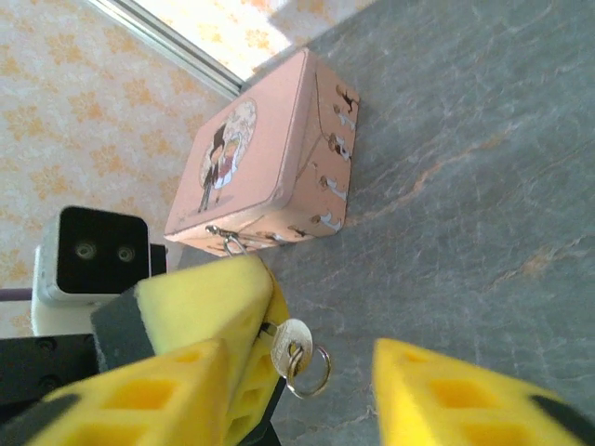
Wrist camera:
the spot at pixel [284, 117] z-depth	34.5cm.
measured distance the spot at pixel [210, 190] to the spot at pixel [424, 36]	28.1cm.
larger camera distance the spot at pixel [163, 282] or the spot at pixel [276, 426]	The spot at pixel [276, 426].
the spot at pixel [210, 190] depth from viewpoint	41.2cm.
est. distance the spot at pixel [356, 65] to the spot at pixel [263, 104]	13.7cm.
